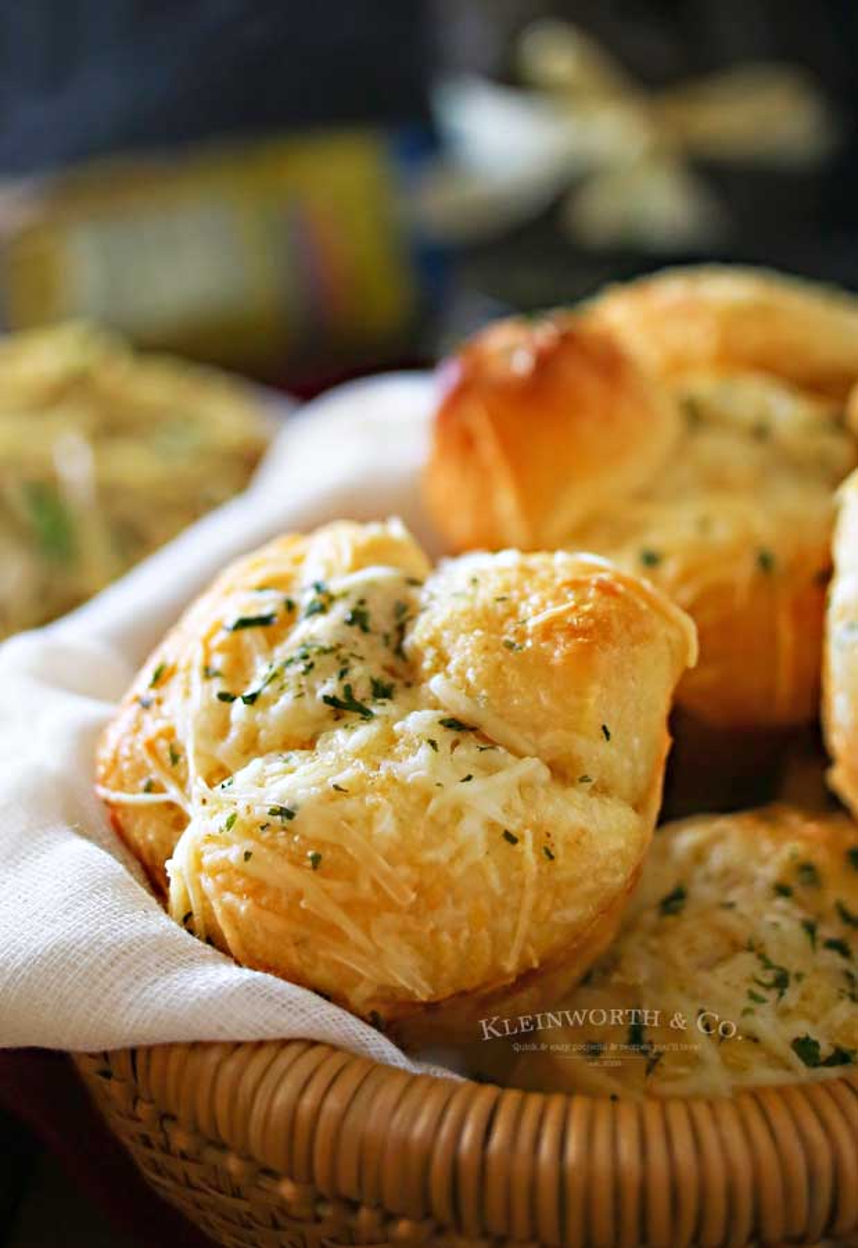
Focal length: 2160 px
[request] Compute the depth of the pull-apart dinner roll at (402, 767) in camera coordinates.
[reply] Depth: 27.4cm.
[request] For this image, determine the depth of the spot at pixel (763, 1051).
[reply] It's 28.4cm away.
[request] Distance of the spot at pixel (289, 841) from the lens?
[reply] Maybe 26.9cm.
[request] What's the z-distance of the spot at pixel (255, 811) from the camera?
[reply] The camera is 27.3cm from the spot at pixel (255, 811).
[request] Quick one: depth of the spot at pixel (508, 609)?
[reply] 29.0cm or so.
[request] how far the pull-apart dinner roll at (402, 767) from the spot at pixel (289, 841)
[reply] Roughly 1.7cm.
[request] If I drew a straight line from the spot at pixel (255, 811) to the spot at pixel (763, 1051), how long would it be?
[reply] About 7.4cm apart.
